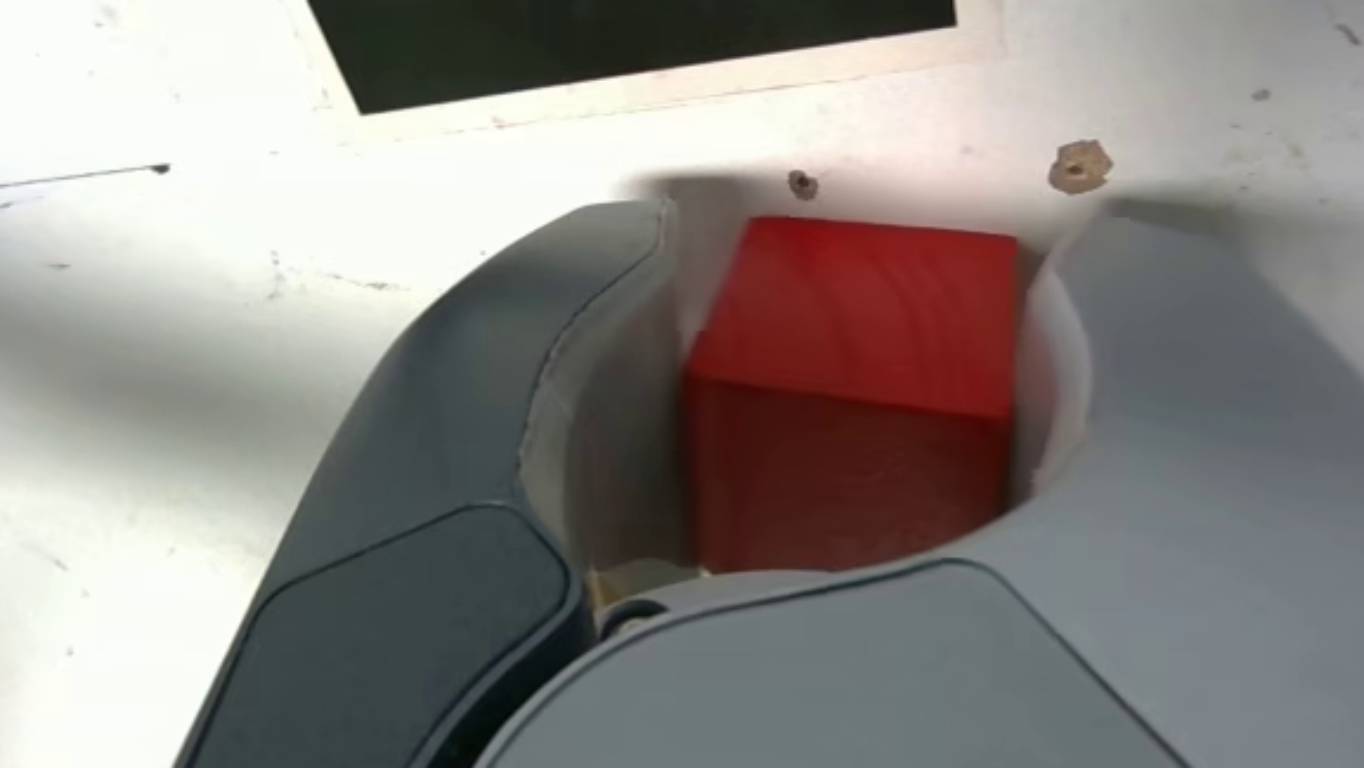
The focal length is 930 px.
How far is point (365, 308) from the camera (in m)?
0.187
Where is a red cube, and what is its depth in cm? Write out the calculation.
Position in the image: (847, 393)
Edges: (683, 391), (1009, 407)
Apparent size = √((1009 - 683)² + (407 - 391)²) = 326 px
Physical size ≈ 3.9 cm
Distance from the camera = focal length · physical size / apparent size = 930 · 3.9 / 326 = 11.1 cm
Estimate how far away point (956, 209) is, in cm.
13.5
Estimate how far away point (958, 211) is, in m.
0.135
